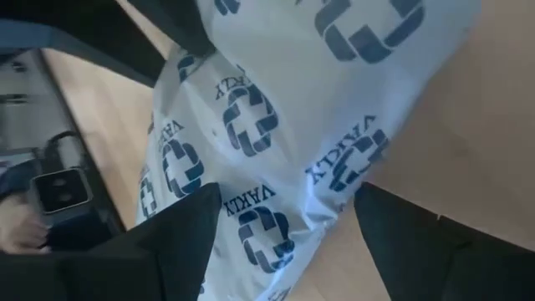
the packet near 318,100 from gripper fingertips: 4.3 centimeters
